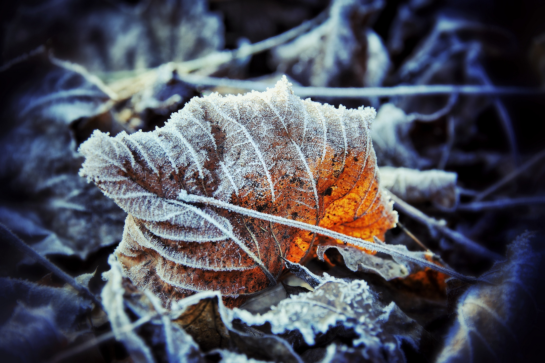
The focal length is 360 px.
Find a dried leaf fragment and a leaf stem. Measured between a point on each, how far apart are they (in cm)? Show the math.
Dried leaf fragment: at (245, 175), depth ≈ 8.6 cm
Leaf stem: at (322, 232), depth ≈ 8.6 cm
Offset across the image ≈ 2.3 cm
Depth offset = 8.6 - 8.6 = 0.0 cm
Distance = sqrt(offset across the image^2 + depth offset^2) = sqrt(2.3^2 + 0.0^2) = 2.3 cm
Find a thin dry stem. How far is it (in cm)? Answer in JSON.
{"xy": [444, 229], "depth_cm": 11.9}
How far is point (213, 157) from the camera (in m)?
0.085
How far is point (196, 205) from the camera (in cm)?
8.4
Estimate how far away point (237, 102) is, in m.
0.086
